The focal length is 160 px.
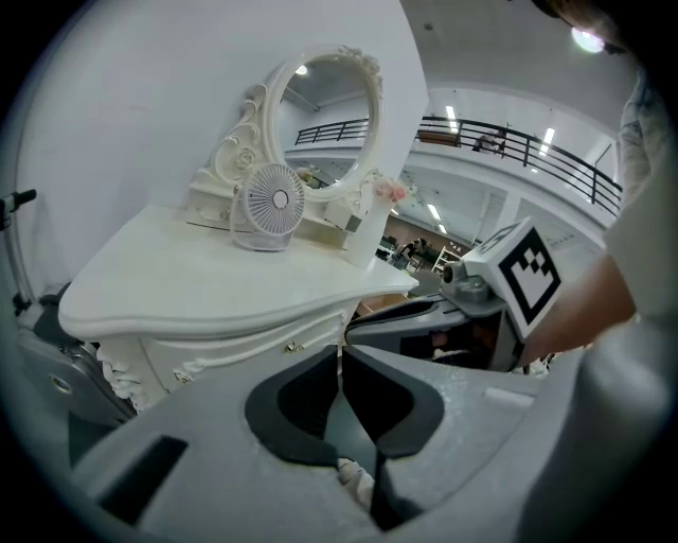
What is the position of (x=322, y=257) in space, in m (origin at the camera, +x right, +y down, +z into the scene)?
(-0.049, -0.030, 0.463)

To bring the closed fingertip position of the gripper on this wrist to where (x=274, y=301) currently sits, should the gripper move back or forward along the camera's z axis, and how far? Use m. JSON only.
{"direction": "forward", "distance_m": 0.083}

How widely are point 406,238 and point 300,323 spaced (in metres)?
5.247

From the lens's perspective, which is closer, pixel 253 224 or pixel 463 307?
pixel 463 307

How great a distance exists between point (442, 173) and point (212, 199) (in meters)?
3.467

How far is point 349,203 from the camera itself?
741 millimetres

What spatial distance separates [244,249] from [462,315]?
1.133ft

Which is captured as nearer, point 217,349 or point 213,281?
point 217,349

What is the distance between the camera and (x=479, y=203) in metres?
2.719

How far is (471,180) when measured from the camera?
80.64 inches

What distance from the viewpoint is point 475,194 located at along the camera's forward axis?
257.2cm

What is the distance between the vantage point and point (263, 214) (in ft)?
0.912

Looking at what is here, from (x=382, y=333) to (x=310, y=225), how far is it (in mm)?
490

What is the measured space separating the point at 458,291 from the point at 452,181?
12.176ft

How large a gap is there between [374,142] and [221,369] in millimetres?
915

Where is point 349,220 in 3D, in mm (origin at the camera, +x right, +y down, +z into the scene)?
(35, -170, 556)

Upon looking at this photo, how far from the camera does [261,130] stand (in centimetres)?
34.8

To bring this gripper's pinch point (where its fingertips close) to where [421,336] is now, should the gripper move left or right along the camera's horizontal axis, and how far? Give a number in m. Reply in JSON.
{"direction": "right", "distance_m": 0.055}

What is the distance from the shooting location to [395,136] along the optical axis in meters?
0.726

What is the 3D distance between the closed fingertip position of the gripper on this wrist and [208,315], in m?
0.135

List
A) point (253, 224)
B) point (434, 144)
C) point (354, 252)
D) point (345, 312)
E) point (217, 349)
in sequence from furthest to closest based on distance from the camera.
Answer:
point (434, 144) > point (354, 252) > point (345, 312) > point (253, 224) > point (217, 349)

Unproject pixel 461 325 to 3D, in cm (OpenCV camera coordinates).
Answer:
(9.2, 4.3, 9.9)

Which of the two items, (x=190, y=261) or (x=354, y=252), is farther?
(x=354, y=252)

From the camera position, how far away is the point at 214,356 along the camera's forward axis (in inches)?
5.43

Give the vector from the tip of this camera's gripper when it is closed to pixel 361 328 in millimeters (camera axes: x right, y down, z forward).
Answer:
(13, 2, 30)

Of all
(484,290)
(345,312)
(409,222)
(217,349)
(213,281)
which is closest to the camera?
(484,290)

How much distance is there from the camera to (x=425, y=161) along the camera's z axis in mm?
2506
